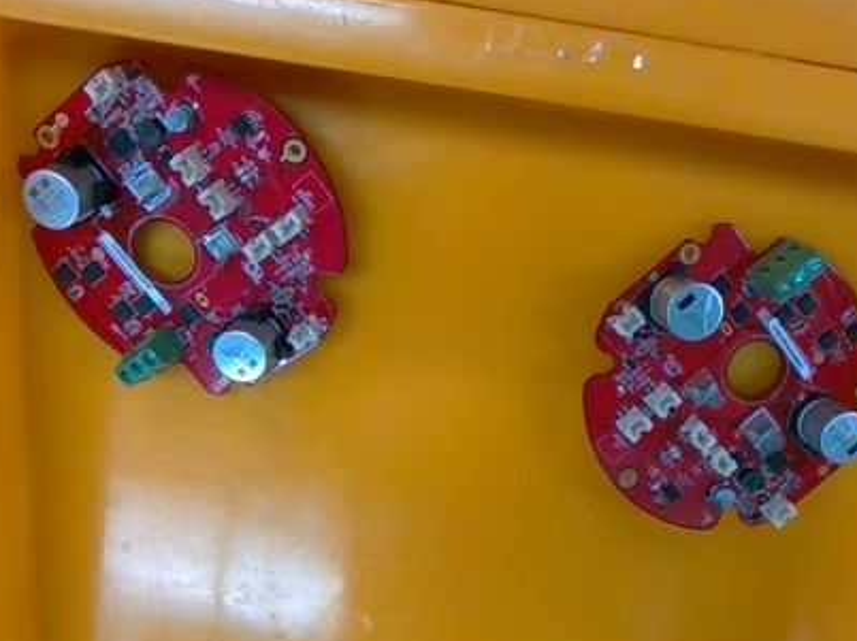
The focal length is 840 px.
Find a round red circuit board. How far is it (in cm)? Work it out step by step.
Location: (672, 431)
Opposite edges: (617, 487), (845, 279)
Apparent span = √((845 - 617)² + (487 - 279)²) = 309 px
Real span ≈ 9.1 cm
Depth = focal length · real span / apparent span = 840 · 9.1 / 309 = 24.7 cm
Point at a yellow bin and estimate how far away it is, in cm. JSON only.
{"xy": [516, 28], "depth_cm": 16.3}
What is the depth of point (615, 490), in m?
0.274
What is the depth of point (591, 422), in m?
0.249
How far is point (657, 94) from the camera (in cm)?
16.7
